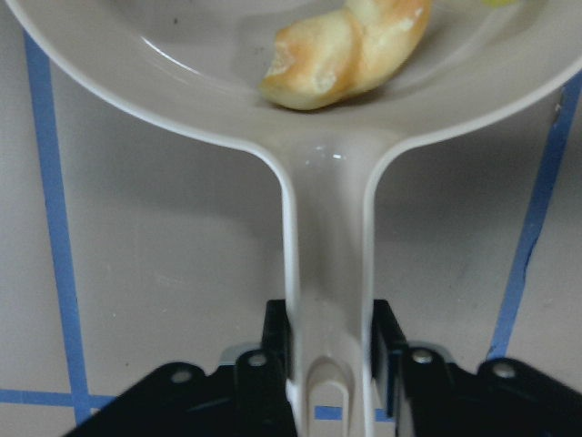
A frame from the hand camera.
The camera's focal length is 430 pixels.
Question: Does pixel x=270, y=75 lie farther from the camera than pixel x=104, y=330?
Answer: Nope.

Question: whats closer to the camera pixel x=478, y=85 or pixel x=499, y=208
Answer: Pixel x=478, y=85.

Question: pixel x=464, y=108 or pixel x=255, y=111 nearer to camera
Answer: Pixel x=464, y=108.

